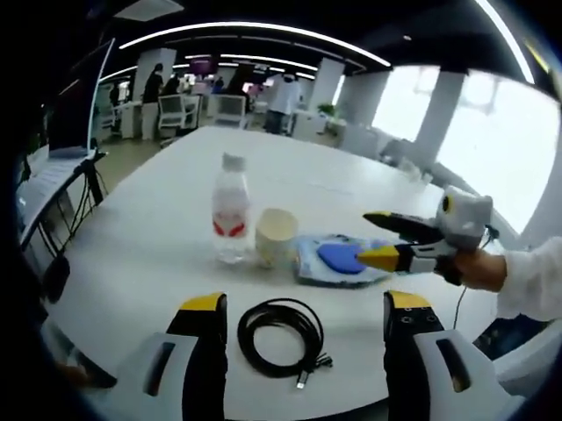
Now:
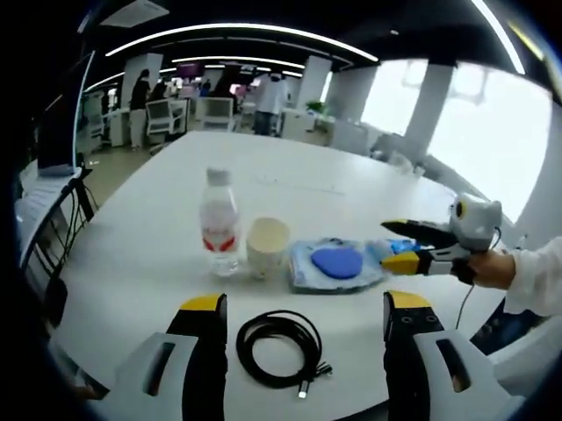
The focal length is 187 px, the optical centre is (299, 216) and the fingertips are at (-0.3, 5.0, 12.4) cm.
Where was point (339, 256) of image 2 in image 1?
[345, 252]
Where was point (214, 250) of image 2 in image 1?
[224, 235]
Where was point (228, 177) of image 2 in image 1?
[243, 164]
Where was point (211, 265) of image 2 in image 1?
[218, 252]
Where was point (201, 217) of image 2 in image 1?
[214, 201]
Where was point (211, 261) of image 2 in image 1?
[218, 248]
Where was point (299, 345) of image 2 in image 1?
[301, 334]
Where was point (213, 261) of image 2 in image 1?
[221, 248]
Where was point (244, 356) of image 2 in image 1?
[245, 343]
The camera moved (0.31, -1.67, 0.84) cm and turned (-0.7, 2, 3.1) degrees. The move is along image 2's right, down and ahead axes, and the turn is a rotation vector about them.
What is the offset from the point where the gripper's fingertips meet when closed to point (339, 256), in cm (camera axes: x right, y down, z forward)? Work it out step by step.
In image 1: (345, 252)
Lens distortion: small
With the camera's turn undone = (345, 252) rotated by (0.7, -2, -3.1) degrees = (340, 247)
Disparity in y = 247 − 256 = -9 px, too small to triangulate
Depth by eye ≈ 35.8 cm
Right of the camera ≈ 7.9 cm
Down from the camera ≈ 7.9 cm
From the fingertips = (right, down, depth) − fingertips = (7.9, 7.9, 35.8) − (-0.3, 5.0, 12.4) = (8.2, 2.9, 23.4) cm
Between the fingers? no
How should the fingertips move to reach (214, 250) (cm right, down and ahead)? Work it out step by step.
In image 1: (224, 235)
Lens distortion: too large to triangulate
Depth by eye ≈ 23.2 cm
Right of the camera ≈ -11.5 cm
Down from the camera ≈ 4.6 cm
From the fingertips = (right, down, depth) − fingertips = (-11.5, 4.6, 23.2) − (-0.3, 5.0, 12.4) = (-11.2, -0.4, 10.8) cm
Between the fingers? no
